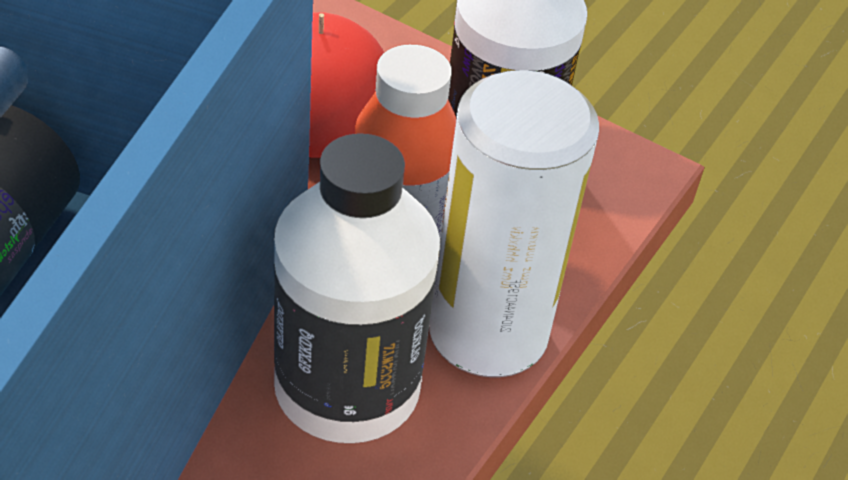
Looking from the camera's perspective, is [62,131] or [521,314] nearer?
[521,314]

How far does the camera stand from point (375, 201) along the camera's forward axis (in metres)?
0.48

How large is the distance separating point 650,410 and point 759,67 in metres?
0.57

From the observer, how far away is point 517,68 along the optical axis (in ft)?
1.99

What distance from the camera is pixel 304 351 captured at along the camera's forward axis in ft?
1.71

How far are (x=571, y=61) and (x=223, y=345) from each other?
206 mm

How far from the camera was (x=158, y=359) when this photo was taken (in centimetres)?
47.3

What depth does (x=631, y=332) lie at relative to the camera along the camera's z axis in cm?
139.0

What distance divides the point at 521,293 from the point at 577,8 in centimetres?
14.5

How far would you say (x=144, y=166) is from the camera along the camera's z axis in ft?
1.37

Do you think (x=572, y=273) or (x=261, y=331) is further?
(x=572, y=273)

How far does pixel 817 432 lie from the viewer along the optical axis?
1.32m

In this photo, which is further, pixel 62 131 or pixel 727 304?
pixel 727 304

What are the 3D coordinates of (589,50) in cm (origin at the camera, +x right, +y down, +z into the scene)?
(20.6, -23.6, 169.2)

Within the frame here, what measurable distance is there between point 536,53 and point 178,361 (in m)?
0.22

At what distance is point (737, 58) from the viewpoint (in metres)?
1.71

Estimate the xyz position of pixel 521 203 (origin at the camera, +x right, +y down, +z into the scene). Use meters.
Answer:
(0.036, -0.014, 0.502)

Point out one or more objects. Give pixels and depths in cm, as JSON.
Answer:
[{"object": "can", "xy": [509, 219], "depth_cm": 50.8}]
